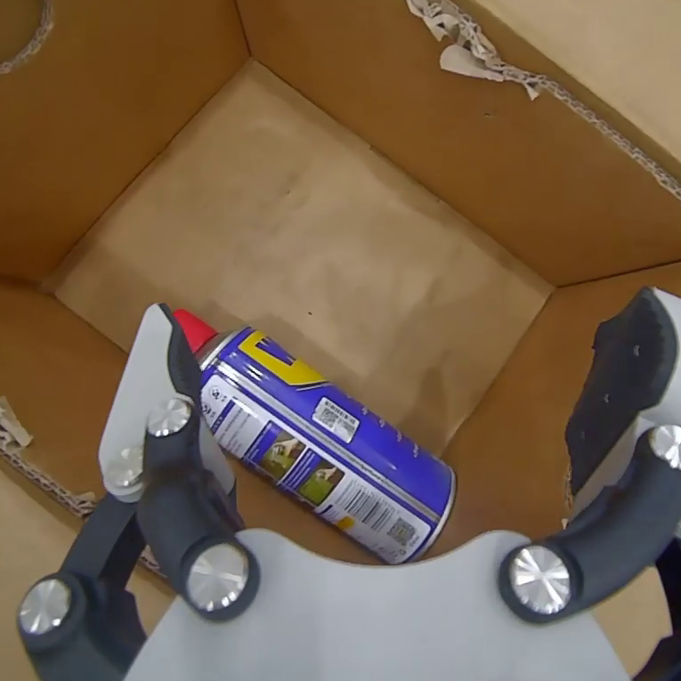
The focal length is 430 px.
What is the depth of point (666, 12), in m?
0.158
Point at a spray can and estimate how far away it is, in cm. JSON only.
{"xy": [272, 410], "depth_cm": 22.7}
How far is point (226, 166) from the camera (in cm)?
30.4
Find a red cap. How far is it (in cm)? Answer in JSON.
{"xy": [201, 332], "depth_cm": 25.4}
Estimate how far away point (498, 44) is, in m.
0.173
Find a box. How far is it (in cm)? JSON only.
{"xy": [402, 107], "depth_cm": 25.0}
